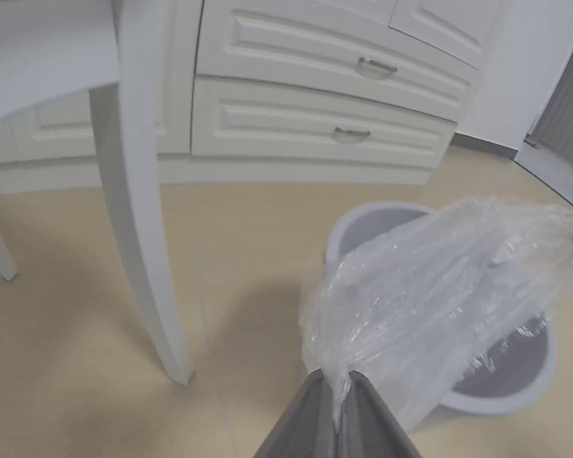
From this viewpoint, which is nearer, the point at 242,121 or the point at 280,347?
the point at 280,347

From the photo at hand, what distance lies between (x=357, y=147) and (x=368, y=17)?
13.30 inches

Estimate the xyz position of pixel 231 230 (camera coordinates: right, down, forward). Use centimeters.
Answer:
(-11.3, 0.3, 57.1)

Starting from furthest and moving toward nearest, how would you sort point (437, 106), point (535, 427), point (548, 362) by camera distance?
point (437, 106) > point (535, 427) > point (548, 362)

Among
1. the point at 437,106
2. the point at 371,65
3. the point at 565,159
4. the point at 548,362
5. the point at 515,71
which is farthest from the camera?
the point at 565,159

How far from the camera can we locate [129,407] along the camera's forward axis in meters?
0.286

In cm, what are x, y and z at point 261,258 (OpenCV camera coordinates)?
(-4.7, 5.5, 52.5)

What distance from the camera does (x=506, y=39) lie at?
3.541ft

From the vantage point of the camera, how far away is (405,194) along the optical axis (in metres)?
0.845

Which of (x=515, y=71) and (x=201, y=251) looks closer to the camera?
(x=201, y=251)

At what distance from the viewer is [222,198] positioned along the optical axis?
65.5 centimetres

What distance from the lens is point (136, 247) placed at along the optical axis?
0.568 feet

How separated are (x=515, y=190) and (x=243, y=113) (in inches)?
57.79

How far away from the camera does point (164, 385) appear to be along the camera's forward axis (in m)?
0.317

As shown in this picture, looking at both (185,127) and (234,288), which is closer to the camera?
(234,288)

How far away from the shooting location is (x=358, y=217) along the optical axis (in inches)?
10.10

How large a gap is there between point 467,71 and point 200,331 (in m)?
0.924

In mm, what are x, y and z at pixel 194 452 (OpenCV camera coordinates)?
(-116, 254, 262)

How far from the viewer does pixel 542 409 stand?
0.308 metres

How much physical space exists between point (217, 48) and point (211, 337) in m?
0.512

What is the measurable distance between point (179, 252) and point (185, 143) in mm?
255

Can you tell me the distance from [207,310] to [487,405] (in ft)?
1.256

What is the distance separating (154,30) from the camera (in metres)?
0.110
